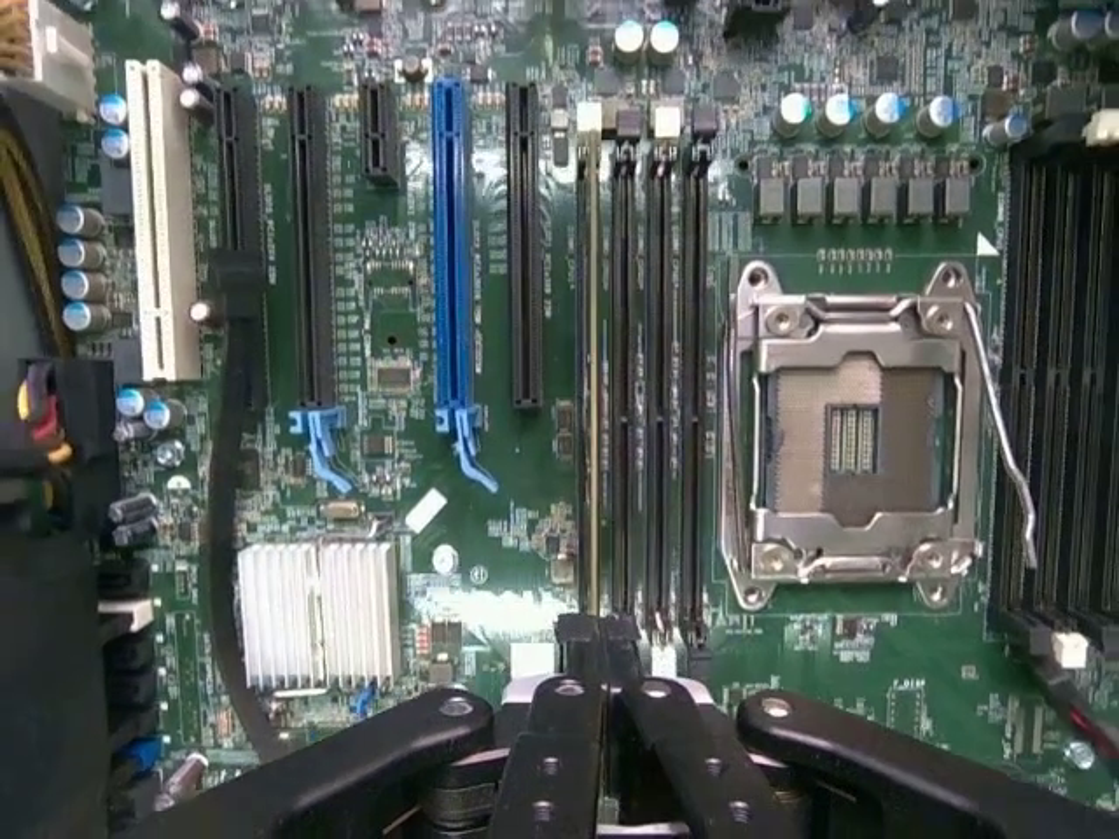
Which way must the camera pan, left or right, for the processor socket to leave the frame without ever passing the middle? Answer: Left.
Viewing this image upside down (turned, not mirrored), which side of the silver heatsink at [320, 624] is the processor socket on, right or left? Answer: Left.
